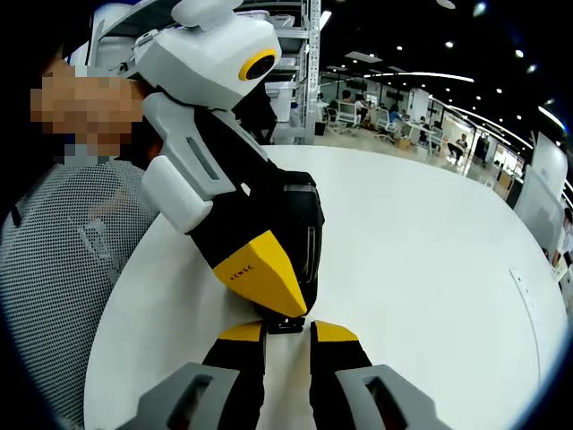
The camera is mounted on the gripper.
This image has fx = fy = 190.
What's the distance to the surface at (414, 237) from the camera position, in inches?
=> 8.3 inches
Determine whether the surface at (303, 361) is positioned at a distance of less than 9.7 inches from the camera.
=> yes
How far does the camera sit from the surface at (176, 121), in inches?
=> 2.6 inches
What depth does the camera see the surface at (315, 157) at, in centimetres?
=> 43.9 centimetres
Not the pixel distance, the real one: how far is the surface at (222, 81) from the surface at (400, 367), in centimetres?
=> 21.2 centimetres
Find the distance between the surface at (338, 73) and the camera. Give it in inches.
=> 156.9 inches
